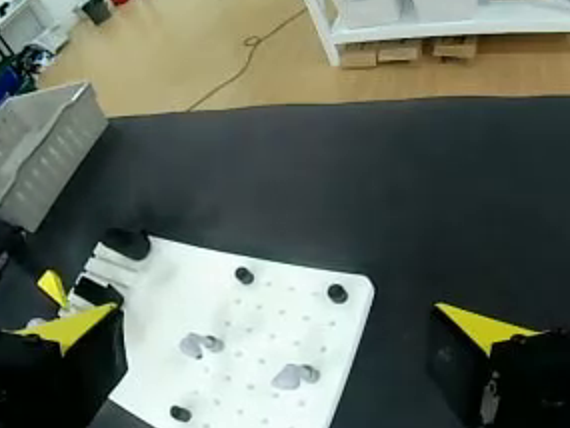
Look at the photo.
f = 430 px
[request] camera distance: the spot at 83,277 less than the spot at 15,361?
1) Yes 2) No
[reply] 2
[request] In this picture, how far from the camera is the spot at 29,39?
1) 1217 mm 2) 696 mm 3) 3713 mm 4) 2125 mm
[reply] 3
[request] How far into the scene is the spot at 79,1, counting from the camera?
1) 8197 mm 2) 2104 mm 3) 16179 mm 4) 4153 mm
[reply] 4
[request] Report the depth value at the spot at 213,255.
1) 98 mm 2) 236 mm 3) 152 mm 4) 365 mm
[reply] 4
